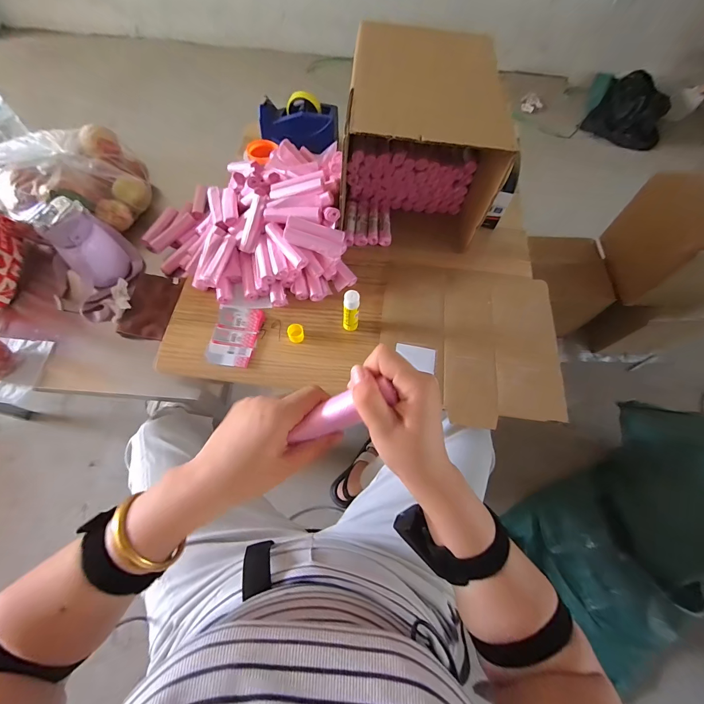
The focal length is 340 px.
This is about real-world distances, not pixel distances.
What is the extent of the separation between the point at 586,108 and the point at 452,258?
1911mm

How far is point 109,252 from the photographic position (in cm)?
73.8

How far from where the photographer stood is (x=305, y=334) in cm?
69.2

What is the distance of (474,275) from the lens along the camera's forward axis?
0.767 metres

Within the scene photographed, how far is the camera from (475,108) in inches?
24.04

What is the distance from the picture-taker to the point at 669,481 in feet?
2.707

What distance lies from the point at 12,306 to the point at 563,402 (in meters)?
1.220

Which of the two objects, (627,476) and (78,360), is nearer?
(78,360)

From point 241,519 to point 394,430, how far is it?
1.405 ft

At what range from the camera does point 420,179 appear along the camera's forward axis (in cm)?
76.6

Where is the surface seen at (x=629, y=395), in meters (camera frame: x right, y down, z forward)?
(0.960, 0.150, 1.163)

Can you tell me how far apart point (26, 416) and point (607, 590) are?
1.785 m

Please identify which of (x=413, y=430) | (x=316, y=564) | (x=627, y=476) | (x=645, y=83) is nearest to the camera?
(x=413, y=430)

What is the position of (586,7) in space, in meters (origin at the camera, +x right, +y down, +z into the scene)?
(1.218, -1.786, 1.743)

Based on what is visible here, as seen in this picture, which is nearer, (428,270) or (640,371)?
(428,270)

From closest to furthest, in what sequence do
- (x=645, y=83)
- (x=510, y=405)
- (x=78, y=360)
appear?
(x=510, y=405), (x=78, y=360), (x=645, y=83)

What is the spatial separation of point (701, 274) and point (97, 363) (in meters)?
1.503

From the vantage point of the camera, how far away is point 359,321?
0.703m

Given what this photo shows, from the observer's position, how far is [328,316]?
713mm

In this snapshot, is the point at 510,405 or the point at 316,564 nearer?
the point at 316,564

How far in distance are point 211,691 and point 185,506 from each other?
0.111 metres

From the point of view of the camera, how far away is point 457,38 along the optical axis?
70.1 centimetres

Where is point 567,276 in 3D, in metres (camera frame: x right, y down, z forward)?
(0.765, -0.269, 1.191)
